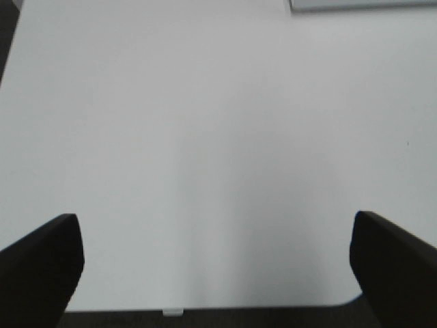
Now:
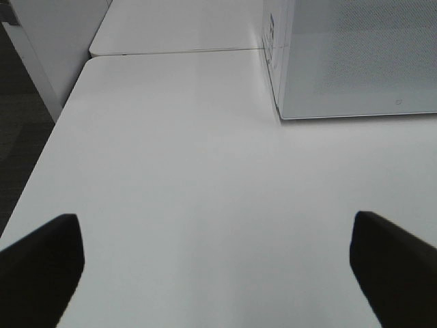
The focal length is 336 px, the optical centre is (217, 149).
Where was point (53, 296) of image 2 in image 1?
on the gripper
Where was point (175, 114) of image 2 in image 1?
[164, 30]
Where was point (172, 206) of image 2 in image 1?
[165, 143]
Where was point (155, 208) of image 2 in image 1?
[146, 145]
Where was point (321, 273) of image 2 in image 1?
[326, 215]
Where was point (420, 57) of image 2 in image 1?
out of view
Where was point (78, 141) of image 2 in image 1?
[54, 65]
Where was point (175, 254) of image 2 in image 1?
[171, 195]
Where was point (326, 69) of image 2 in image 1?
out of view
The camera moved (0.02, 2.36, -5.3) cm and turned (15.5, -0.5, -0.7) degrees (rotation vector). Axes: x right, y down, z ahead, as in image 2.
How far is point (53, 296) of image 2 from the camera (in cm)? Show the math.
In image 1: it moves with the camera, so can't triangulate
Depth by eye ~ 10.1 cm
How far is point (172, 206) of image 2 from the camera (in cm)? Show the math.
In image 1: (165, 143)
Lens distortion: small
Without the rotation = (165, 143) rotated by (-15.5, 0.5, 0.7) degrees = (166, 235)
Parallax in y = 235 - 206 = 29 px
Pixels from centre = 235 - 149 = 86 px
Depth = (focal length * move down - pixels from centre * move ahead) / parallax = (336 * 2.36 - 86 * (-5.3)) / 29 = (792.96 - (-455.8)) / 29 = 1248.76 / 29 = 43.1 cm
